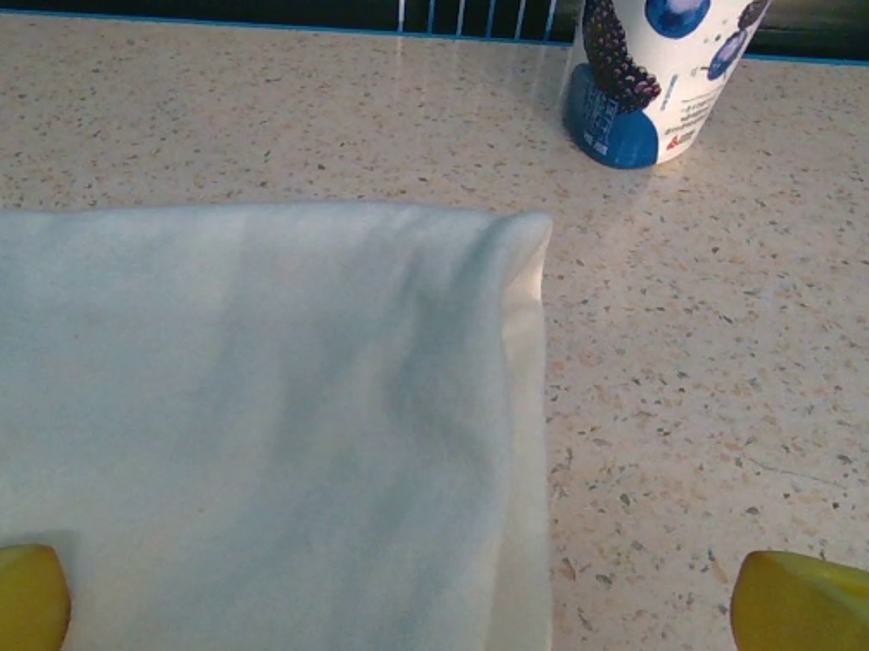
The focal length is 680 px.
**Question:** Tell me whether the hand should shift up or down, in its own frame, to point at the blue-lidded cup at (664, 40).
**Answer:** Up

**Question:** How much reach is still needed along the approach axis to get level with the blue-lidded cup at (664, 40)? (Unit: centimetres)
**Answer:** About 21.2 centimetres

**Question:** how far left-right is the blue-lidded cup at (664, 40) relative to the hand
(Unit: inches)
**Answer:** Right: 3.9 inches

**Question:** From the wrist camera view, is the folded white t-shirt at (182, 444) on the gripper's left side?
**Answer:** Yep

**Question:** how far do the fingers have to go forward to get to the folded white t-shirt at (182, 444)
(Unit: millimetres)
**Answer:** About 14 millimetres

